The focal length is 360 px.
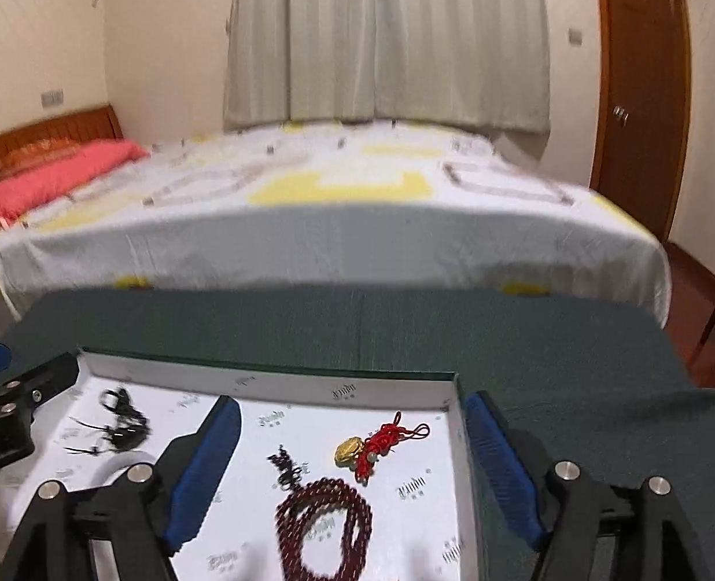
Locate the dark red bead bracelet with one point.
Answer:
(324, 539)

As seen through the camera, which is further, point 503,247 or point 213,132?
point 213,132

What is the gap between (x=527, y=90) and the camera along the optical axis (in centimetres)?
143.3

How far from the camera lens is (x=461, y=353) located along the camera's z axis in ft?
1.037

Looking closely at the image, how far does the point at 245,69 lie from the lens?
1488 mm

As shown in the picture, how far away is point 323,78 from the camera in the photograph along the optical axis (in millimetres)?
1501

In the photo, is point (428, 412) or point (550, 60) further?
point (550, 60)

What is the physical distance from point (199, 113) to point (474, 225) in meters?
1.872

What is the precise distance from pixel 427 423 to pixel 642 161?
7.623ft

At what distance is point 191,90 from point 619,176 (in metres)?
2.527

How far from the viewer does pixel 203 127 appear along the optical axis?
172.1 cm

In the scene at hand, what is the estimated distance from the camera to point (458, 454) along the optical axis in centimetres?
19.4

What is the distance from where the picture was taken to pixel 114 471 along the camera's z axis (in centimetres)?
18.4

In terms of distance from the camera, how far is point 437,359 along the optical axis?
311 mm

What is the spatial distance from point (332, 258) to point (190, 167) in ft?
2.252

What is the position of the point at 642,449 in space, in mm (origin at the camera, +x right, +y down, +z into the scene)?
(217, 116, 182)

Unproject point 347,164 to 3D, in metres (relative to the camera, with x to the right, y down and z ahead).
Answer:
(-0.019, -0.249, 0.667)

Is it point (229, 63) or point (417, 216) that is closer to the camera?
point (417, 216)
